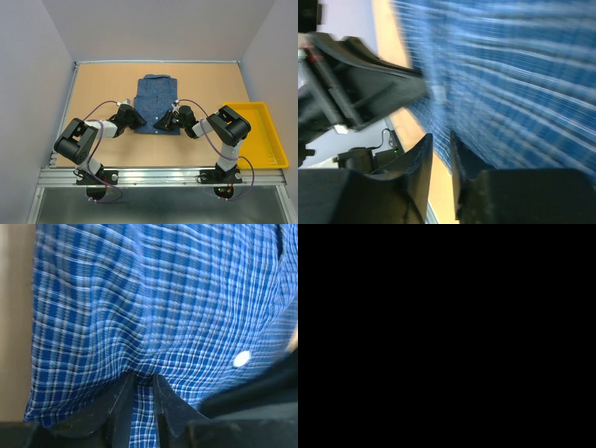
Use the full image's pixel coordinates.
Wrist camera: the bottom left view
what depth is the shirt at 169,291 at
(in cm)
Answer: Close to 13.2 centimeters.
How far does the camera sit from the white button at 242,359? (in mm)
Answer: Somewhere near 186 millimeters.
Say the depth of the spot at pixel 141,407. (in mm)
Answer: Close to 144 millimeters.
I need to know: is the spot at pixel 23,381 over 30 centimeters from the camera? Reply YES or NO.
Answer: NO
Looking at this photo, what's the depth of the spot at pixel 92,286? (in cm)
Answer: Around 10.3 centimeters.
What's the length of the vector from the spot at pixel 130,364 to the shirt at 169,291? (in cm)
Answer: Roughly 4.4 centimeters in a straight line.
